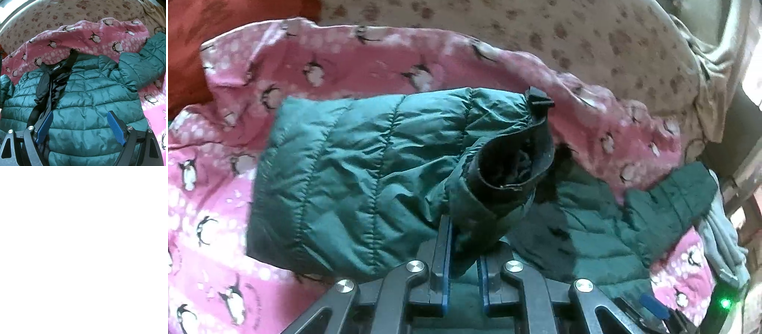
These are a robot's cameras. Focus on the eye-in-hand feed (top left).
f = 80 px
Do you think the surface at [113, 81] or the pink blanket located at [103, 34] is closer to the camera?
surface at [113, 81]
What's the distance to the surface at [38, 70] from the camera position in centimeters?
32.1
Give the range difference of the surface at [114, 61] relative to the surface at [72, 132]. (Unit: centimeters)
16.7
Which is farther away in this picture, the surface at [42, 55] or the surface at [69, 81]?
surface at [42, 55]
